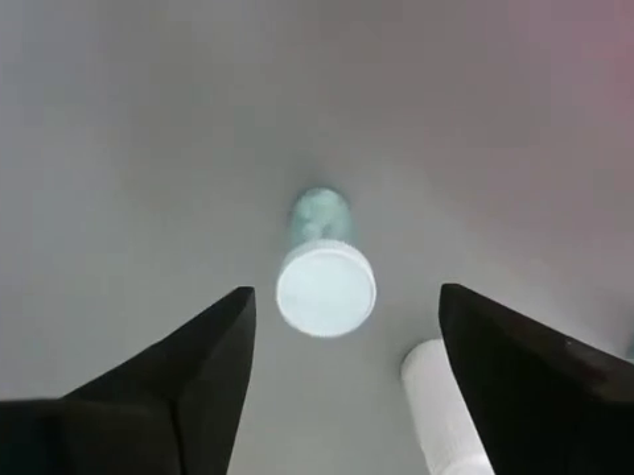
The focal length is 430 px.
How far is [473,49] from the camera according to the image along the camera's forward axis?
5.86 inches

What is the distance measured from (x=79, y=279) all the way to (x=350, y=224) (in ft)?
0.405

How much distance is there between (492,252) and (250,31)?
0.127m

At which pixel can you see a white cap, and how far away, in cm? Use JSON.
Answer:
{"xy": [325, 286], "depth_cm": 10.1}

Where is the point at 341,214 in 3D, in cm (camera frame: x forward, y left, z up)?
(16.4, -0.9, 0.9)

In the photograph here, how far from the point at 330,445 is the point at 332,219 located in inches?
5.23

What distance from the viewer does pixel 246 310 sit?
0.092 metres

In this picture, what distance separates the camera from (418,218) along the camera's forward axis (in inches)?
6.83

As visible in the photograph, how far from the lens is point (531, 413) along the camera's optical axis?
0.071m

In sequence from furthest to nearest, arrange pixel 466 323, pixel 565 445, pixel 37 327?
pixel 37 327, pixel 466 323, pixel 565 445

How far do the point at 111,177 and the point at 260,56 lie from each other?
7.7cm

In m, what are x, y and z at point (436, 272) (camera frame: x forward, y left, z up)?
(0.182, -0.051, -0.015)

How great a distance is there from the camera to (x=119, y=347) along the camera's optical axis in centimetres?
20.6

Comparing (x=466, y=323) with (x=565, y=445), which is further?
(x=466, y=323)

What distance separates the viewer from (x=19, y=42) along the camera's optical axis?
0.154 m

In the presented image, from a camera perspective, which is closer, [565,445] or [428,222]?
[565,445]

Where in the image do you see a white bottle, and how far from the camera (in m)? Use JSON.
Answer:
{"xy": [437, 397], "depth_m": 0.168}

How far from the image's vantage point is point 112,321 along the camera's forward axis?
20.0cm

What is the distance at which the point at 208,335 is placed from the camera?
0.250 feet
